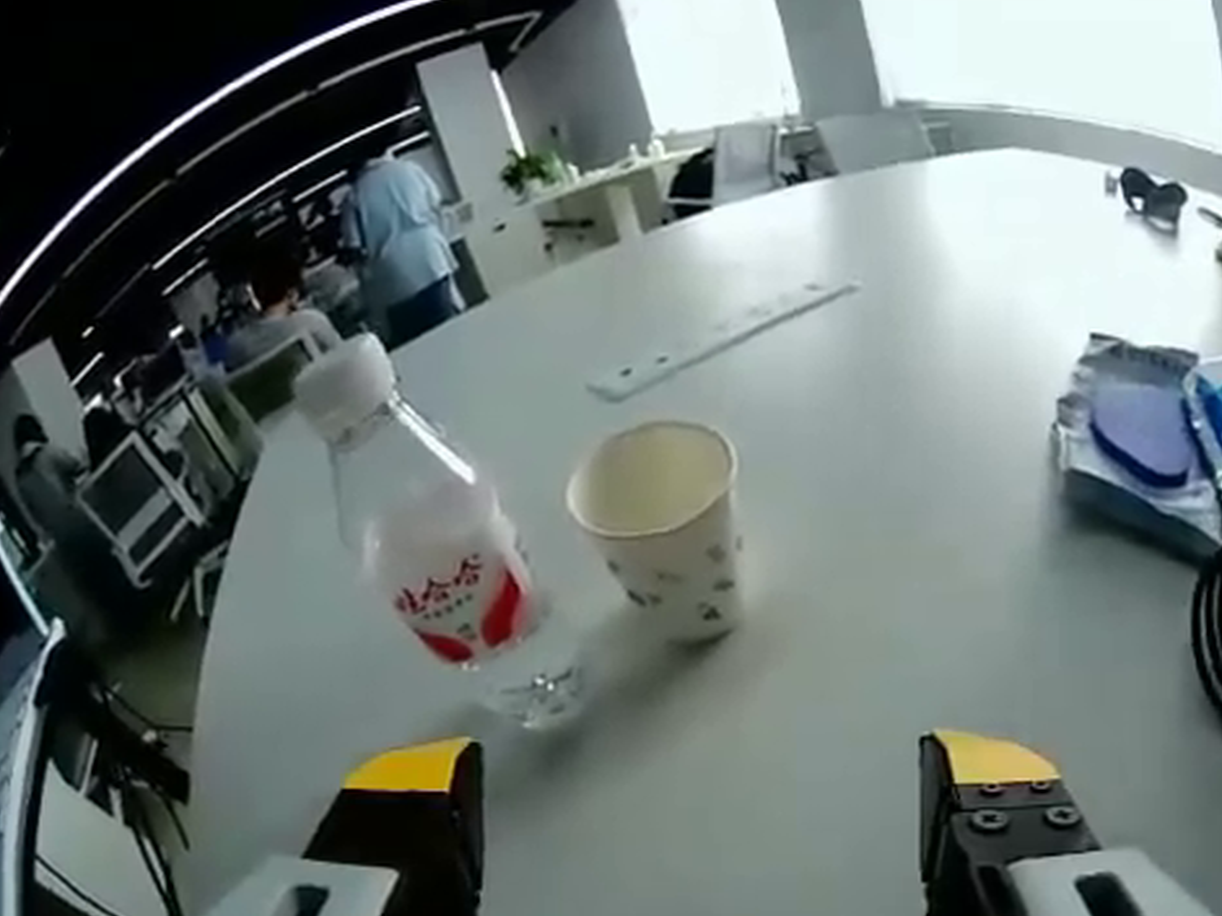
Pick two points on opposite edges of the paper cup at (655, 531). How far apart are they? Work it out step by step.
Actual span ≈ 5.3 cm
Edges: (589, 536), (732, 527)
Span in the image = √((732 − 589)² + (536 − 527)²) = 143 px
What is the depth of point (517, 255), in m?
2.71
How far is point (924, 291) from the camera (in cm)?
48.0
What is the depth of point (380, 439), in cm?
14.6
